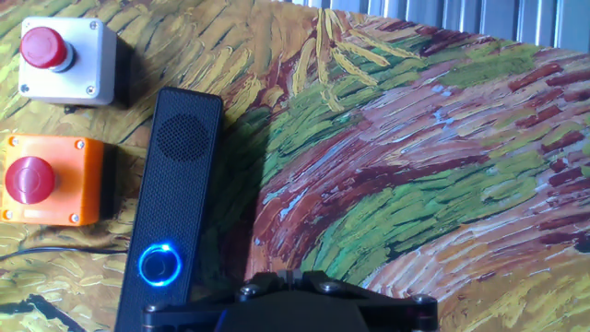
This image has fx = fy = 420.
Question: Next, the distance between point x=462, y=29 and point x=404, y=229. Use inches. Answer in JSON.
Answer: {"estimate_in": 8.4}

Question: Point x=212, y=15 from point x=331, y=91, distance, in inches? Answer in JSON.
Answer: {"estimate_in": 5.8}

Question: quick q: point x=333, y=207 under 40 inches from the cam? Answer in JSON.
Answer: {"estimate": true}

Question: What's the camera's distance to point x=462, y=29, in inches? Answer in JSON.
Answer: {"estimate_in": 17.1}

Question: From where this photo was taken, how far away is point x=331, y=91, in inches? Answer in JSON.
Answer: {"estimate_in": 16.8}

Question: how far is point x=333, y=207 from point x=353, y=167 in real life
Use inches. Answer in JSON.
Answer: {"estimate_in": 1.8}

